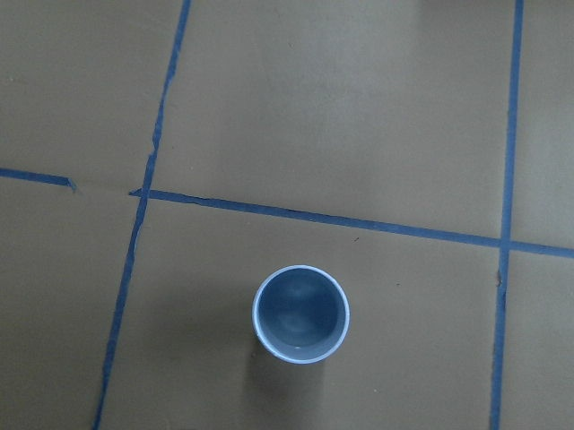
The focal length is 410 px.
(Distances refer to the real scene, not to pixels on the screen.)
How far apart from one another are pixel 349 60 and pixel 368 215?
18.7 centimetres

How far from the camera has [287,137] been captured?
0.475 metres

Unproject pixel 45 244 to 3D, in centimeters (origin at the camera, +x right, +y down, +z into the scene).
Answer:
(-26.8, 3.4, 45.8)

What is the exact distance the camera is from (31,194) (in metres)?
0.468

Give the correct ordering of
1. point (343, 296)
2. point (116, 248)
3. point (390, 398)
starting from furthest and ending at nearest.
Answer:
point (116, 248) → point (390, 398) → point (343, 296)

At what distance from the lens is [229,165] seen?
471 millimetres

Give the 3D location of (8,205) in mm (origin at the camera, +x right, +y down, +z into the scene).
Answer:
(-315, -9, 466)

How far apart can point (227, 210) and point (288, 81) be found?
16.9cm

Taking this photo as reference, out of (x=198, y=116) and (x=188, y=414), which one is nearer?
(x=188, y=414)

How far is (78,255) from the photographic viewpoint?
1.492 feet

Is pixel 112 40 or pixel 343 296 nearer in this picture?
pixel 343 296

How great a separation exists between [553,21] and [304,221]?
384 mm

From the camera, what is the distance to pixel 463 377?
425mm

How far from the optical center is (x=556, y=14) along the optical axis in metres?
0.494

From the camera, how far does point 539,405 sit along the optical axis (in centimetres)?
41.8

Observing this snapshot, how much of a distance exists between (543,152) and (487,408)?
0.284 m

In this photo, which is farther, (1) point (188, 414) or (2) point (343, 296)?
(1) point (188, 414)

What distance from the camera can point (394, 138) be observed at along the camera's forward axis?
47.2 cm

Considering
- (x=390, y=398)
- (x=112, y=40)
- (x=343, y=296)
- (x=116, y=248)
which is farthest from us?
(x=112, y=40)

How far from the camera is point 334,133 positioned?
1.557ft

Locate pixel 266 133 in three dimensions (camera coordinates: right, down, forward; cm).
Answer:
(-2.4, -9.2, 47.6)

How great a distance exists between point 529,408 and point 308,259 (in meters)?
0.269

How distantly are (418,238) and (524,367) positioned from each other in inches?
6.61
